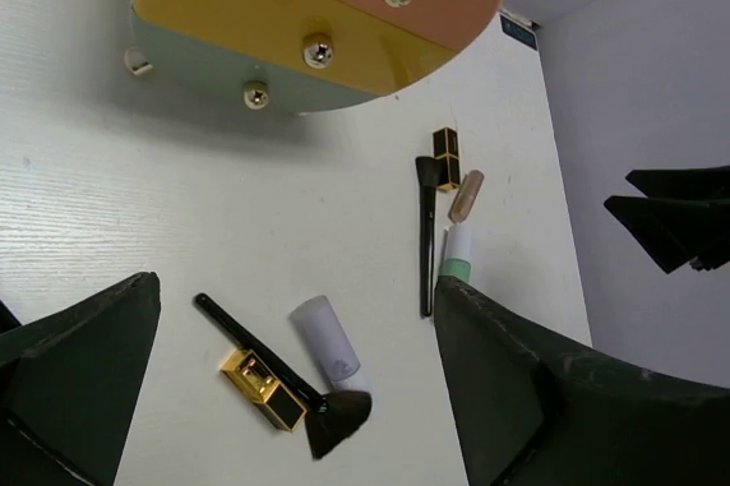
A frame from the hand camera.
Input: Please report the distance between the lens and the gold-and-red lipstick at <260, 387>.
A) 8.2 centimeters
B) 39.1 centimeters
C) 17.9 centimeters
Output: B
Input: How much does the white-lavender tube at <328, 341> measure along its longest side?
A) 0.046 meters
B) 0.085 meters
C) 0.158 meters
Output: B
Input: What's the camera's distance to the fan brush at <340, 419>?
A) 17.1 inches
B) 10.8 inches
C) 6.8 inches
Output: A
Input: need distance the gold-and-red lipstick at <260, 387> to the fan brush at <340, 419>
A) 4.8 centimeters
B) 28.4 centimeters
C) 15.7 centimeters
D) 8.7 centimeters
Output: D
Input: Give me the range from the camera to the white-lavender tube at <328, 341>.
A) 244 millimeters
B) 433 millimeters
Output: B
